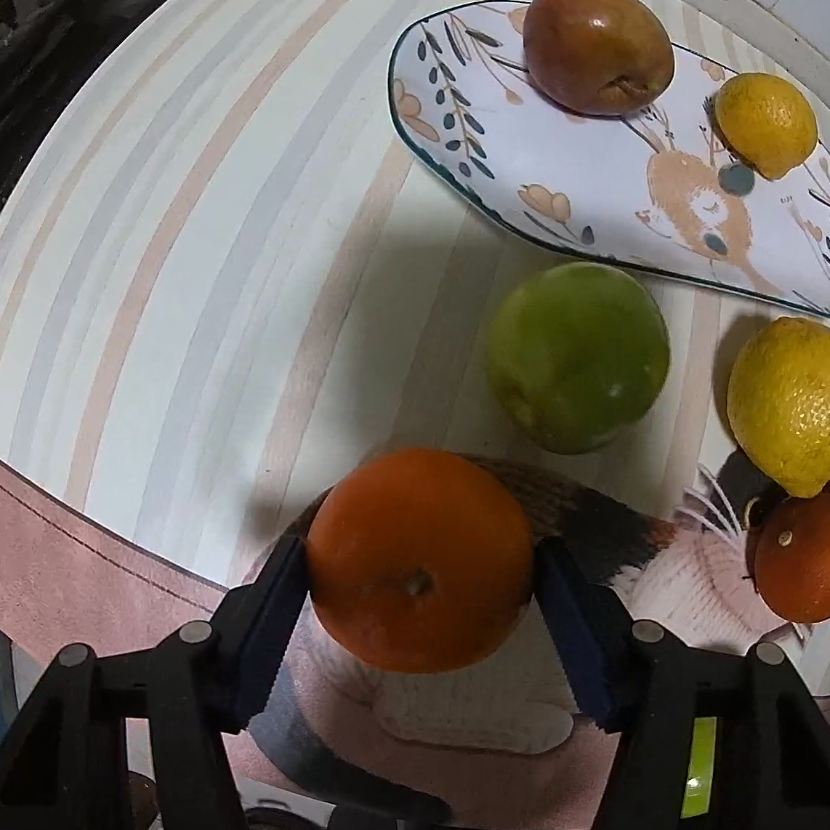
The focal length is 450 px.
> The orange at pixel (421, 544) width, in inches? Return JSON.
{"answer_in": 2.2}
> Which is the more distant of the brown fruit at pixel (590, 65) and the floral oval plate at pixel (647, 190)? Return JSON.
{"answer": "floral oval plate"}
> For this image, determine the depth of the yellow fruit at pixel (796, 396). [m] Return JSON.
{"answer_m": 0.106}
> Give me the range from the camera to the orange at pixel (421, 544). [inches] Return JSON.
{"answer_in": 3.8}
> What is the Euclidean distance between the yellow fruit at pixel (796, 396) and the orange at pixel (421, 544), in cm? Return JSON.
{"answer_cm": 12.7}
